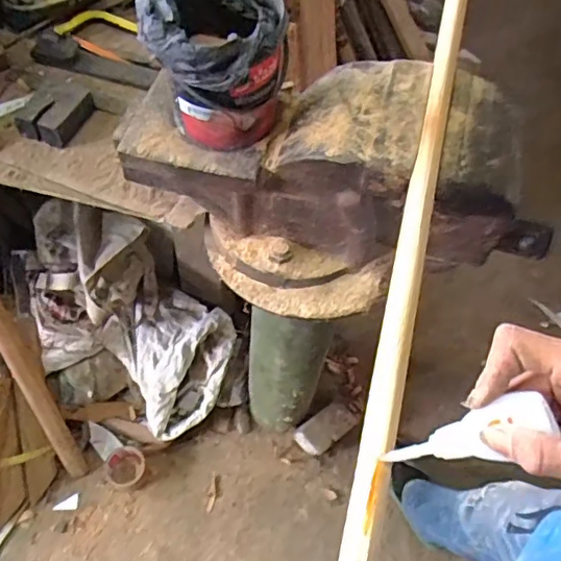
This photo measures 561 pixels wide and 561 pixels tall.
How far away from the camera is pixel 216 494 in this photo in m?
1.271

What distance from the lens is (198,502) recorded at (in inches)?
49.52

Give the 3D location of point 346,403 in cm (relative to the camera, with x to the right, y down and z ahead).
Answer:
(15.5, 28.8, 137.7)

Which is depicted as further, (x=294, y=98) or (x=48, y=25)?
(x=48, y=25)

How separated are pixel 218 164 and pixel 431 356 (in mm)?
1056

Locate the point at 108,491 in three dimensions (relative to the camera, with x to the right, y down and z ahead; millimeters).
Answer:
(-368, 452, 1243)

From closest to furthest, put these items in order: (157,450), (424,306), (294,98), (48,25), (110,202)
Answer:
1. (294,98)
2. (110,202)
3. (48,25)
4. (157,450)
5. (424,306)

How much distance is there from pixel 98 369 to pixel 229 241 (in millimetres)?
657

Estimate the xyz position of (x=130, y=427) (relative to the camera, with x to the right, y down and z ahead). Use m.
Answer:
(-0.333, 0.325, 1.286)

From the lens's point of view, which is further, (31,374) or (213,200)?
(31,374)

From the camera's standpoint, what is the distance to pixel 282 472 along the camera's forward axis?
128.0 centimetres

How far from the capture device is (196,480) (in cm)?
127.8

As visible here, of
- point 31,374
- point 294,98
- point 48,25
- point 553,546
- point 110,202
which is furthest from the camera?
point 31,374

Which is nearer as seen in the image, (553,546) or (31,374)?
(553,546)

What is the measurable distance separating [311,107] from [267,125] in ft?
0.159

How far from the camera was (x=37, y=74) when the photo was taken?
86.4 cm

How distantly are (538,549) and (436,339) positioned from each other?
1.074 metres

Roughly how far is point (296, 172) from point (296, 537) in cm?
92.0

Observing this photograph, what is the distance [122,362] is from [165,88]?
2.417ft

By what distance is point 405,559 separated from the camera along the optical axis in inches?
48.65

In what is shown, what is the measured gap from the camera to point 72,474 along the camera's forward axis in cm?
124.8

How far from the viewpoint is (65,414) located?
4.023 ft

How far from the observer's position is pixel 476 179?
526mm
